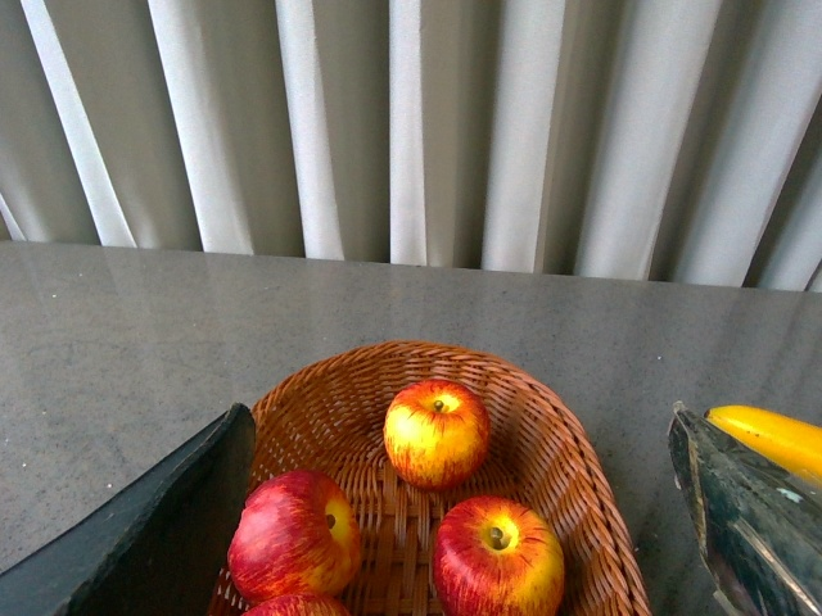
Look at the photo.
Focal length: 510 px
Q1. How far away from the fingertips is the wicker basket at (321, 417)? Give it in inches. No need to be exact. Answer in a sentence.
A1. The gap between the jaw tips and the wicker basket at (321, 417) is about 12 inches.

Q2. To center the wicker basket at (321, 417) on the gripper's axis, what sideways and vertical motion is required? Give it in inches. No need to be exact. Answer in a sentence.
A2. The alignment correction needed for the wicker basket at (321, 417) in the gripper's frame is 3 inches to the left and 8 inches down.

